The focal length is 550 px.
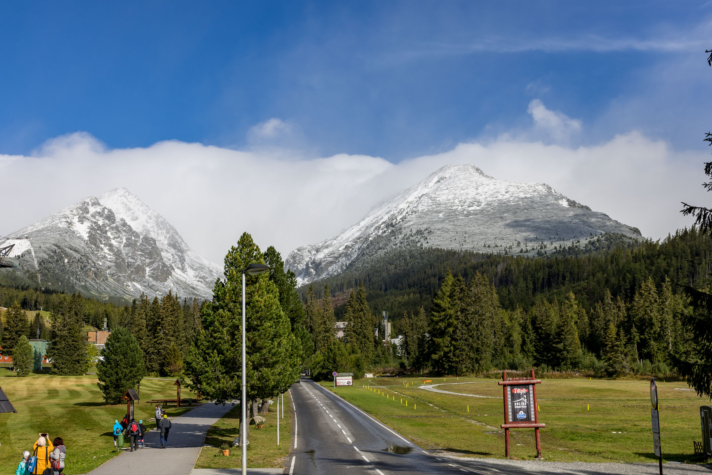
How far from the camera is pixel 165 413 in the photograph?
55.5 meters

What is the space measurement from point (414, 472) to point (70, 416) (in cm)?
4048

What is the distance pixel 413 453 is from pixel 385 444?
4614mm

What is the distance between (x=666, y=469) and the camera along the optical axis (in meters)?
27.8

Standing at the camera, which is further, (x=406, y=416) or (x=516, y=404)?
(x=406, y=416)

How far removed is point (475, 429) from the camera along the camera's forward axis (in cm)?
4586

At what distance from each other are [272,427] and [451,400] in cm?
3496

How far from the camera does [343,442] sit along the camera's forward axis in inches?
1464

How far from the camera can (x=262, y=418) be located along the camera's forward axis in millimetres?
46534

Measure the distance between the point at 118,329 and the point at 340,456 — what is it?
38734 mm

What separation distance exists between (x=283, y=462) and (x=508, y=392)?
583 inches

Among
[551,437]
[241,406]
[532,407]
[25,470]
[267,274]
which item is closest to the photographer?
[25,470]

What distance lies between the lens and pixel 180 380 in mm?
53078

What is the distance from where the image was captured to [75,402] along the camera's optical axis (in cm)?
6332

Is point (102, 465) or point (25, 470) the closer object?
point (25, 470)

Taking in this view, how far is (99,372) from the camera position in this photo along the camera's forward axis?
59886 millimetres

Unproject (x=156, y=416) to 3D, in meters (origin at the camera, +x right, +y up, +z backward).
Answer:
(-14.06, -12.63, -37.64)

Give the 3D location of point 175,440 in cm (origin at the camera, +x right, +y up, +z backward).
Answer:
(-1239, -1388, -3663)

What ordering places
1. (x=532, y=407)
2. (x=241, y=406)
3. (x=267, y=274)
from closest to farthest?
(x=241, y=406) < (x=532, y=407) < (x=267, y=274)

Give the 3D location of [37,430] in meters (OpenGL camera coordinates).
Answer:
(-26.59, -16.08, -43.95)

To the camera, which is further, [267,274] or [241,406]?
[267,274]

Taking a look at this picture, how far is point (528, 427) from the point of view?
3290cm

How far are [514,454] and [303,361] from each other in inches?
1417
